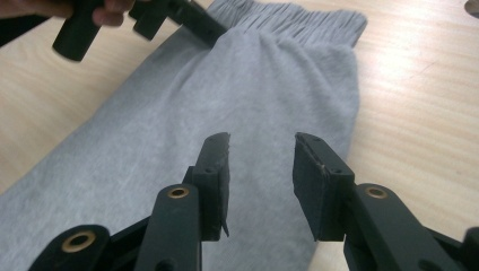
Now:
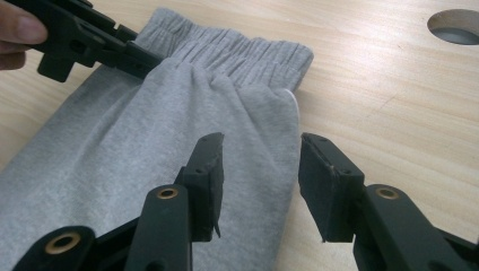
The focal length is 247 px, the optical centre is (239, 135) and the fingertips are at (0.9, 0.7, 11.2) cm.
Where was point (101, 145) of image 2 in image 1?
[180, 92]
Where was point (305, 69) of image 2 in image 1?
[360, 32]
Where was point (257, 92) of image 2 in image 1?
[321, 47]
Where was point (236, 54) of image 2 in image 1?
[297, 22]
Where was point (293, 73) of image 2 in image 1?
[350, 34]
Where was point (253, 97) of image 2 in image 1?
[318, 51]
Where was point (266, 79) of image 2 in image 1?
[327, 39]
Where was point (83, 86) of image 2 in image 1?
[160, 48]
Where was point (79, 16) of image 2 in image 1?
out of view
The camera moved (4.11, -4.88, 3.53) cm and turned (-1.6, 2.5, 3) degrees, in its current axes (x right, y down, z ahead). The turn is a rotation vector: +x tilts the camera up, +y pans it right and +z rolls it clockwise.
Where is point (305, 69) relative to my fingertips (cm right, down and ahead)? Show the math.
Same point in image 1: (360, 32)
Lens distortion: small
With the camera's turn undone = (360, 32) rotated by (1.6, -2.5, -3) degrees = (343, 20)
Parallax in y = 20 - 69 = -49 px
Pixels from centre = 20 - 135 = -115 px
Depth = (focal length × move down - pixels from centre × move ahead) / parallax = (247 × (-4.88) - (-115) × 3.53) / (-49) = (-1205.36 - (-405.95)) / (-49) = -799.41 / (-49) = 16.3 cm
Right of the camera = (x - centre x) × depth / focal length = (305 - 239) × 16.3 / 247 = 4.4 cm
Down from the camera = (y - centre y) × depth / focal length = (69 - 135) × 16.3 / 247 = -4.4 cm
From the fingertips = (right, down, depth) - fingertips = (4.4, -4.4, 16.3) - (0.9, 0.7, 11.2) = (3.5, -5.1, 5.1) cm
Is that point where the fingertips would close? no
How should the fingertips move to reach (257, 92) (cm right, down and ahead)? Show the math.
Same point in image 1: (321, 47)
Lens distortion: small
With the camera's turn undone = (321, 47) rotated by (1.6, -2.5, -3) degrees = (305, 36)
Parallax in y = 36 - 92 = -56 px
Pixels from centre = 36 - 135 = -99 px
Depth = (focal length × move down - pixels from centre × move ahead) / parallax = (247 × (-4.88) - (-99) × 3.53) / (-56) = (-1205.36 - (-349.47)) / (-56) = -855.89 / (-56) = 15.3 cm
Right of the camera = (x - centre x) × depth / focal length = (257 - 239) × 15.3 / 247 = 1.1 cm
Down from the camera = (y - centre y) × depth / focal length = (92 - 135) × 15.3 / 247 = -2.7 cm
From the fingertips = (right, down, depth) - fingertips = (1.1, -2.7, 15.3) - (0.9, 0.7, 11.2) = (0.2, -3.4, 4.1) cm
Is that point where the fingertips would close? no
